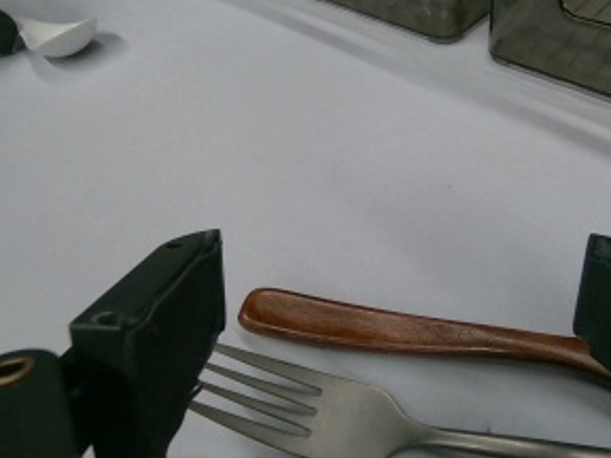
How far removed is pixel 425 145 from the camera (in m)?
0.189

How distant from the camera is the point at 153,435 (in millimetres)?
67

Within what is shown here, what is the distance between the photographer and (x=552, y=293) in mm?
136

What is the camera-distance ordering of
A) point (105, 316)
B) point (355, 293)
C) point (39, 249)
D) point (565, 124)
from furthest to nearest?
point (39, 249)
point (565, 124)
point (355, 293)
point (105, 316)

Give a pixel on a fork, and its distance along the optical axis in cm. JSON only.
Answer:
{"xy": [329, 416], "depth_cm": 13.2}

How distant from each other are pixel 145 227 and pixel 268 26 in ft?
0.505

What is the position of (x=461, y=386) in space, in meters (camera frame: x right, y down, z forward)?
(0.044, 0.045, 0.128)

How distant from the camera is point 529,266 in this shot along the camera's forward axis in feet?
0.472

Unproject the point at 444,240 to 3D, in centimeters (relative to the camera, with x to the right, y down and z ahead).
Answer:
(4.9, 0.4, 15.9)

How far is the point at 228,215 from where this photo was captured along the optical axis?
0.194 m

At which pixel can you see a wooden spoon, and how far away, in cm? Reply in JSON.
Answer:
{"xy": [382, 325], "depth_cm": 14.0}

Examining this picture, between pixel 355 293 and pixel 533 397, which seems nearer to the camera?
pixel 533 397

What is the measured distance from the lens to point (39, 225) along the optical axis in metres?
0.220

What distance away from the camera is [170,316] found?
0.233ft

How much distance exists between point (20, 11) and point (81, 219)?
275 millimetres

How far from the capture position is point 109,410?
6.4 cm

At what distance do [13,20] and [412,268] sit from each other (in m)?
0.332

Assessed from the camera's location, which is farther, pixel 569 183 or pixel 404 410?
pixel 569 183

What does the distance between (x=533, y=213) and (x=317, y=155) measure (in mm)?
92
